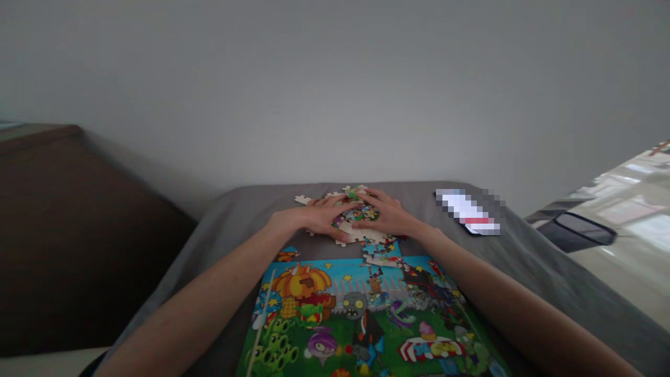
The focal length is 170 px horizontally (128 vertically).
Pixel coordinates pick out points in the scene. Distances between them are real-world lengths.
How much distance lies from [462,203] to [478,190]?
10.1 centimetres

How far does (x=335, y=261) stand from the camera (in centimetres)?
28.5

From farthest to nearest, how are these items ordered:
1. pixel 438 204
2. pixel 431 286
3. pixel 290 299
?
pixel 438 204, pixel 431 286, pixel 290 299

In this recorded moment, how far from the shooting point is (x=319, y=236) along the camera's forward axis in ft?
1.054

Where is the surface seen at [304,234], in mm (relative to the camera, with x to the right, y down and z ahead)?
(-67, 115, 319)

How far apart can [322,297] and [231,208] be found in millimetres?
286

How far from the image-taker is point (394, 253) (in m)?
0.297

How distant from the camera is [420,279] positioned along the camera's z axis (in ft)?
0.876

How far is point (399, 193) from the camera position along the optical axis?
1.475 ft

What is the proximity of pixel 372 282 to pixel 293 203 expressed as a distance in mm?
253

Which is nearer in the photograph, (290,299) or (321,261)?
(290,299)

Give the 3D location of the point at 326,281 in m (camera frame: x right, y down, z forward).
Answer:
(-0.021, 0.188, 0.256)

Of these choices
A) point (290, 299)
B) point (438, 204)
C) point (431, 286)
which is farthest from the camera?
point (438, 204)

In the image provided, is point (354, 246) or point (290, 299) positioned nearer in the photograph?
point (290, 299)

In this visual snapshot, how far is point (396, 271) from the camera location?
0.904 feet

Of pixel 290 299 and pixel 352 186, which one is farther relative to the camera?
pixel 352 186

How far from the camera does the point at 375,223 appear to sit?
0.322 m

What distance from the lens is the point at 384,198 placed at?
1.169 ft

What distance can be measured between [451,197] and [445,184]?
0.093 metres

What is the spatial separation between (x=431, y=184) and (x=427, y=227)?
25.4cm

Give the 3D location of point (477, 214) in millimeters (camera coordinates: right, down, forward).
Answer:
(311, 77, 378)

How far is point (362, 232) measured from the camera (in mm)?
331

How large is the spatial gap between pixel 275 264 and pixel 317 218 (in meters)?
0.120
